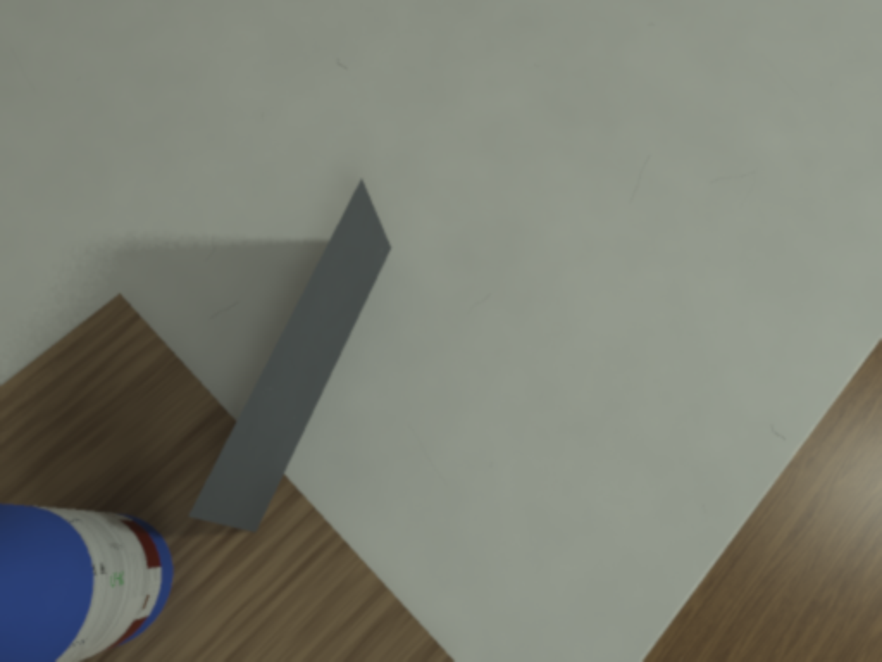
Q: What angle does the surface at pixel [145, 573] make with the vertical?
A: 0 deg
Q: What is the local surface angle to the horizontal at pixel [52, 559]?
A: 61 deg
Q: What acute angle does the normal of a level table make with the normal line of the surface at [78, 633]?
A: 90 deg
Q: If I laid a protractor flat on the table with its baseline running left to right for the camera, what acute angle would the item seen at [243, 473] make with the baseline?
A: 68 deg
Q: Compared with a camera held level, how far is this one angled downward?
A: 72 deg
